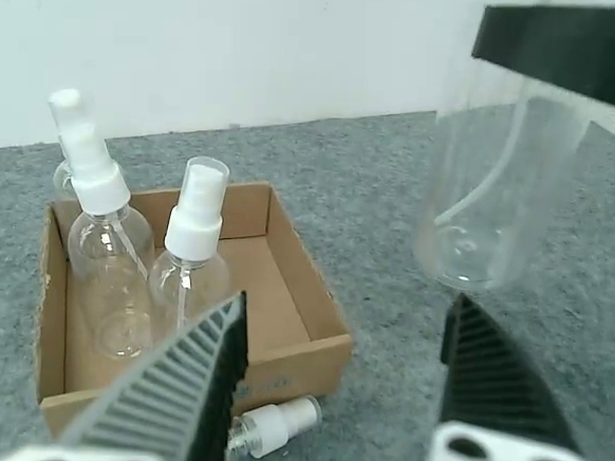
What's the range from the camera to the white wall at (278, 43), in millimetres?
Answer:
569
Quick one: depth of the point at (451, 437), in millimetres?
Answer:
77
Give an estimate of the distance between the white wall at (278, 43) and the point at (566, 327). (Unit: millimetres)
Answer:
426
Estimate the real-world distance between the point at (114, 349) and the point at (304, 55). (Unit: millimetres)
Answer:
421
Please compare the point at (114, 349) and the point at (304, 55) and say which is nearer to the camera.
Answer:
point at (114, 349)
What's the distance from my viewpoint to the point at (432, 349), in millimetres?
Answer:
364
